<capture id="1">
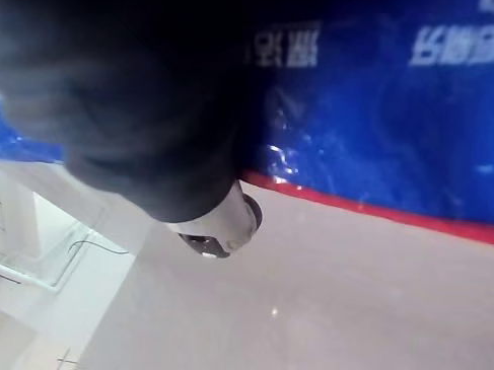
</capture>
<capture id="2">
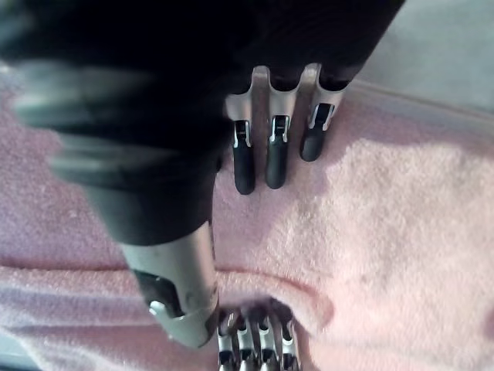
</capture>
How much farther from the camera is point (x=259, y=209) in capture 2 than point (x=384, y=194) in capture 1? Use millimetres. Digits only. 94
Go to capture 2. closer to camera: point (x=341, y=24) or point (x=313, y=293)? point (x=341, y=24)
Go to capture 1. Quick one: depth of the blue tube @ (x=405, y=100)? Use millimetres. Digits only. 58
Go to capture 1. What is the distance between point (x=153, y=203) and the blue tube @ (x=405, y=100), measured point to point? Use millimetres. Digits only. 61
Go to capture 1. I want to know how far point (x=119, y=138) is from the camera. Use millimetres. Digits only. 63
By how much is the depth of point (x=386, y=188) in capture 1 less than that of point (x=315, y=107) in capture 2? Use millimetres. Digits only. 49
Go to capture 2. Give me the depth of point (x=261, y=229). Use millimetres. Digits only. 166
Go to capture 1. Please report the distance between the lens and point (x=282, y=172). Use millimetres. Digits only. 72
